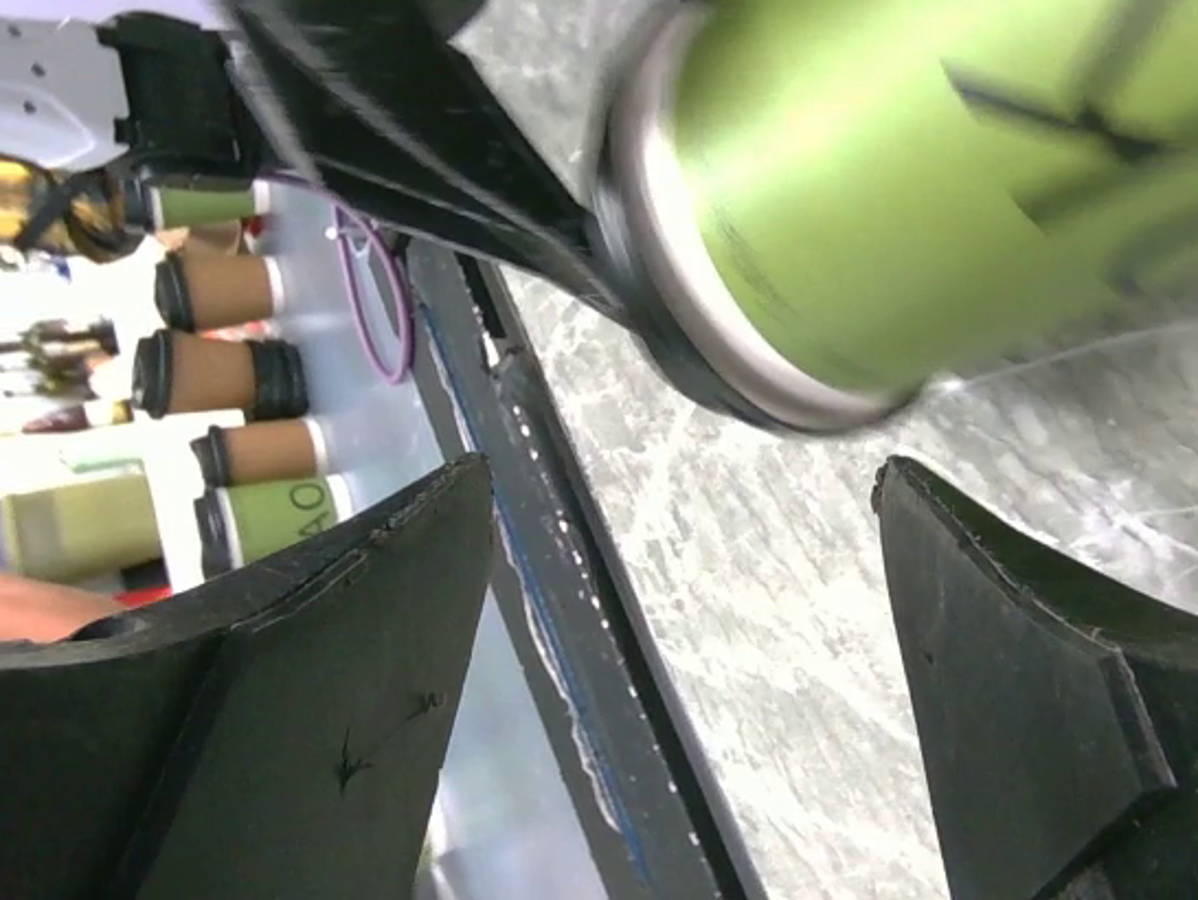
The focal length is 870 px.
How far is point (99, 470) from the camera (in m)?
2.28
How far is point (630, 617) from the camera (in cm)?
36.1
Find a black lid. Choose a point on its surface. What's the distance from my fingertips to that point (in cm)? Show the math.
Where the fingertips would meet: pixel (685, 475), depth ≈ 14.9 cm
Black lid: pixel (170, 279), depth ≈ 81.1 cm
Ahead = object depth - fingertip depth = 81.1 - 14.9 = 66.2 cm
Right of the fingertips ≈ -51.3 cm
Down from the fingertips ≈ -10.2 cm
Distance = √(ahead² + right² + down²) = √(66.2² + (-51.3)² + (-10.2)²) = 84.4 cm
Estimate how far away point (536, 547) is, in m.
0.43
